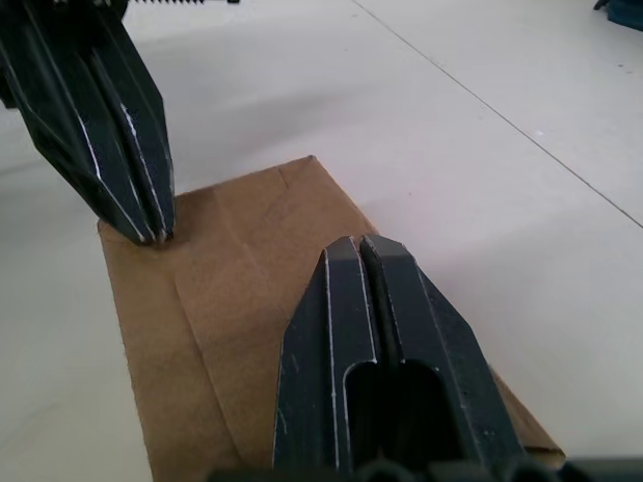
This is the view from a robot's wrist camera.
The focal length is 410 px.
<question>pixel (204,287) or pixel (596,198) nearer to camera
Reply in plain English.</question>
<answer>Pixel (204,287) is the nearer one.</answer>
<question>Pixel (56,113) is how far from the camera? Reply in plain English.</question>
<answer>It's 0.098 meters away.</answer>
<question>Is pixel (117,163) at less than 0.079 meters from the camera? Yes or no?</question>
<answer>no</answer>
<question>Pixel (165,311) closer than 0.06 meters to the lens? Yes or no?</question>
<answer>no</answer>
